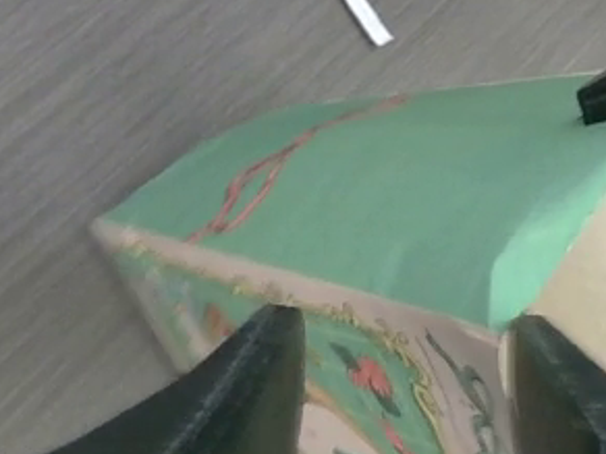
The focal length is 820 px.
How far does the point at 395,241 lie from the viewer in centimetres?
17.4

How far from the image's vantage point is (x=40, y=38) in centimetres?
43.9

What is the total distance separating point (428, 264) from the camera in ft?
0.52

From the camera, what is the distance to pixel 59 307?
42.6cm

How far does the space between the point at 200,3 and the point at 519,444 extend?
36.7cm

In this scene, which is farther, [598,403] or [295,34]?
[295,34]

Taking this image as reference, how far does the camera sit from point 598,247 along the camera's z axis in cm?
21.0

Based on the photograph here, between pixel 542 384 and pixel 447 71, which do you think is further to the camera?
pixel 447 71

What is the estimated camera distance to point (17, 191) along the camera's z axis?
1.405 feet

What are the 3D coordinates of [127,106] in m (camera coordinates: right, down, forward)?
(-0.090, -0.063, 0.445)

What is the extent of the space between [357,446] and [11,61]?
300mm

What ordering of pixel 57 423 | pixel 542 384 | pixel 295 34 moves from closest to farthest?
pixel 542 384, pixel 57 423, pixel 295 34

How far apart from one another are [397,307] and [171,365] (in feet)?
0.96

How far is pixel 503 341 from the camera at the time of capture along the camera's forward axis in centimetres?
13.7

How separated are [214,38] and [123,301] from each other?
150mm

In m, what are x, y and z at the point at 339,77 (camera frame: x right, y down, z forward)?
(0.022, -0.086, 0.472)

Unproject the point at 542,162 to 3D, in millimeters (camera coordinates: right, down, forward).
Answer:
(49, -13, 161)

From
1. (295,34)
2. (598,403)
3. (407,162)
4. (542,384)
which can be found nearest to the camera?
(598,403)

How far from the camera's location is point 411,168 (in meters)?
0.19

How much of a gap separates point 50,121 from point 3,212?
52mm

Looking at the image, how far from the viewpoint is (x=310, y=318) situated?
0.20 m

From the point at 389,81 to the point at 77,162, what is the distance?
178mm

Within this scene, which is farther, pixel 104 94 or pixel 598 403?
pixel 104 94
